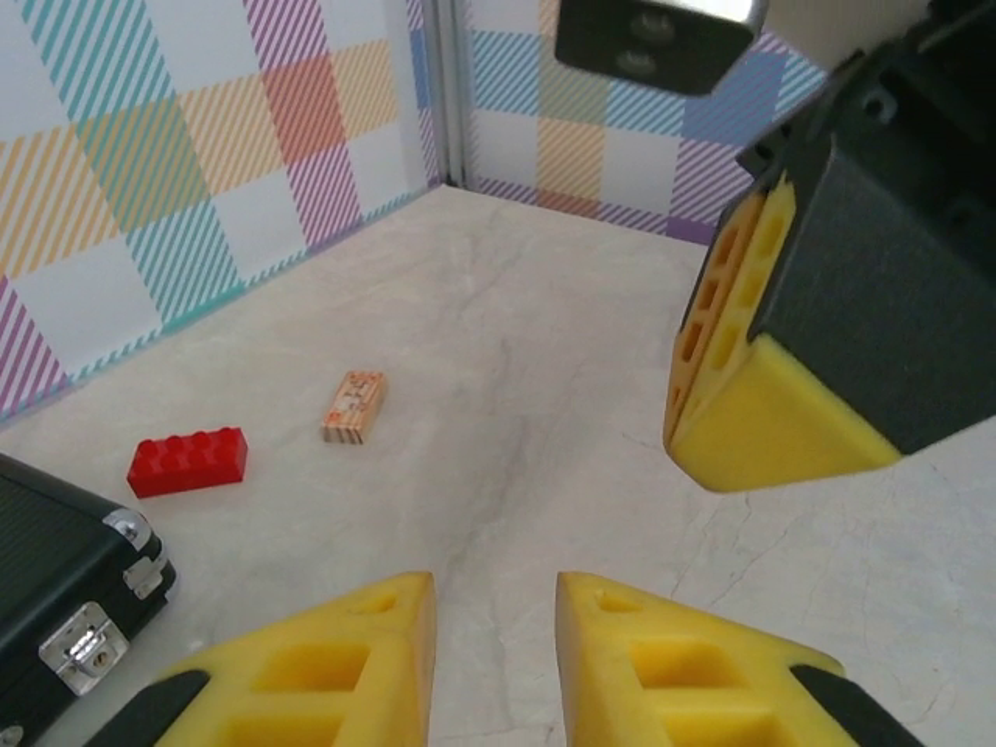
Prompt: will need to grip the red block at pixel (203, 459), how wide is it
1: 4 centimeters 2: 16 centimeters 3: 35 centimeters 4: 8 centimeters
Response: 1

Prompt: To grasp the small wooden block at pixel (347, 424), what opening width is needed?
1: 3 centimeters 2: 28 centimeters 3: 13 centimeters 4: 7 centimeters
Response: 1

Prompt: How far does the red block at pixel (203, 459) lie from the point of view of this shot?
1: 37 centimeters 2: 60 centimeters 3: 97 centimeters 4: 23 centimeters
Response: 1

